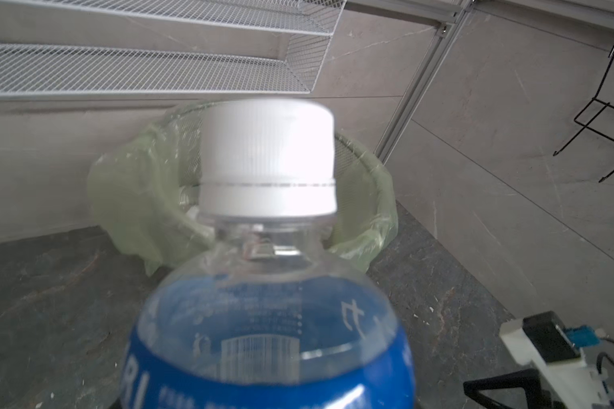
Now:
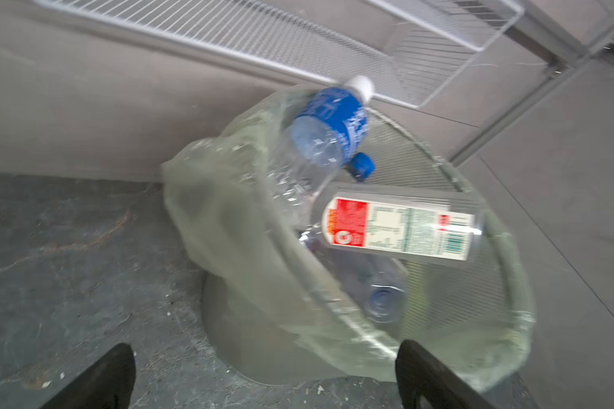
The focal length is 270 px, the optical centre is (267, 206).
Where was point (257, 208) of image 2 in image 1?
[136, 188]
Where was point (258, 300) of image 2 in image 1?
[153, 254]
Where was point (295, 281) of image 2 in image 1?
[167, 228]
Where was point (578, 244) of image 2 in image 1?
[512, 169]
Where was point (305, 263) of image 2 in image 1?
[171, 213]
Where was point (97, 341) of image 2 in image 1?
[81, 361]
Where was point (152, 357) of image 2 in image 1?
hidden
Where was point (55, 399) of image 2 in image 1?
on the gripper
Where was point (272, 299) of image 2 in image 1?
[159, 248]
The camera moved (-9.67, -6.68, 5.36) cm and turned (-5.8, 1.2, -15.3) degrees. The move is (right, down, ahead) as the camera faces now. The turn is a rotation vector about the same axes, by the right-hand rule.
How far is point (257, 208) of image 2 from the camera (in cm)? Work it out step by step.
In image 1: (136, 188)
Lens distortion: small
Without the rotation = (136, 188) rotated by (5.8, -1.2, 15.3) degrees = (140, 124)
Disparity in x = 140 - 257 = -117 px
Pixels from centre = 140 - 267 = -127 px
Depth = (focal length * move right - pixels from centre * move ahead) / disparity = (270 * (-9.67) - (-127) * 5.36) / (-117) = (-2610.9 - (-680.72)) / (-117) = -1930.18 / (-117) = 16.5 cm
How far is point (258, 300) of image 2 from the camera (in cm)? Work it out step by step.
In image 1: (153, 254)
Lens distortion: small
Without the rotation = (153, 254) rotated by (5.8, -1.2, 15.3) degrees = (142, 194)
Disparity in x = 142 - 258 = -116 px
Pixels from centre = 142 - 267 = -125 px
Depth = (focal length * move right - pixels from centre * move ahead) / disparity = (270 * (-9.67) - (-125) * 5.36) / (-116) = (-2610.9 - (-670)) / (-116) = -1940.9 / (-116) = 16.7 cm
